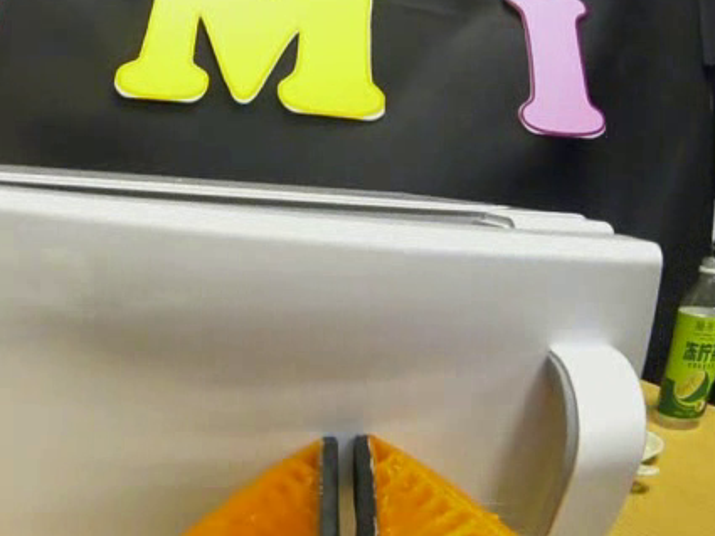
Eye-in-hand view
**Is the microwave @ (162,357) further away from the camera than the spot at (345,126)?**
No

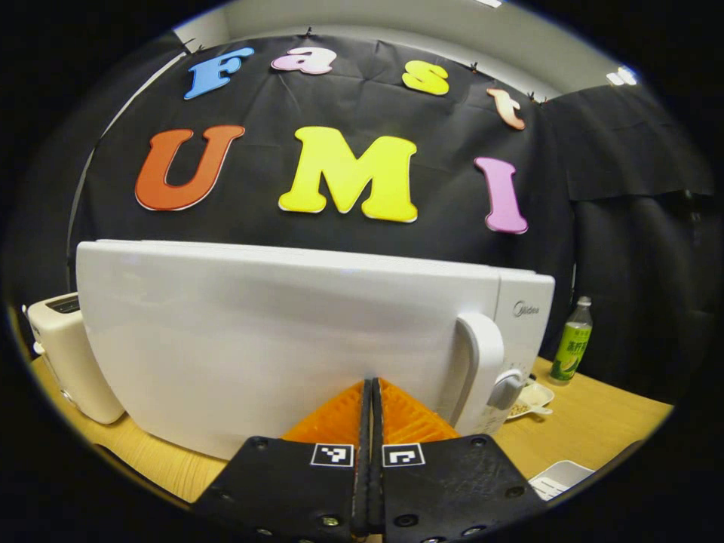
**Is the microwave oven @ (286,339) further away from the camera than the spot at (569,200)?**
No

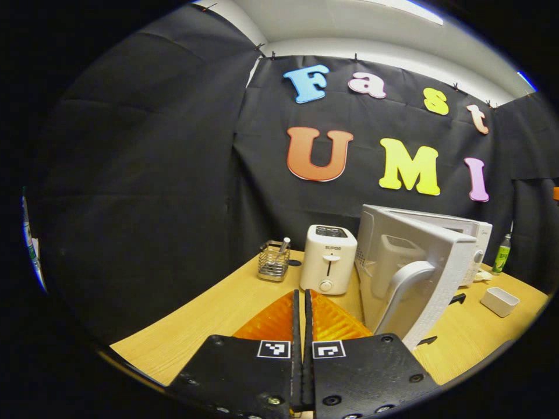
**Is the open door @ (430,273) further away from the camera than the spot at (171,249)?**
No

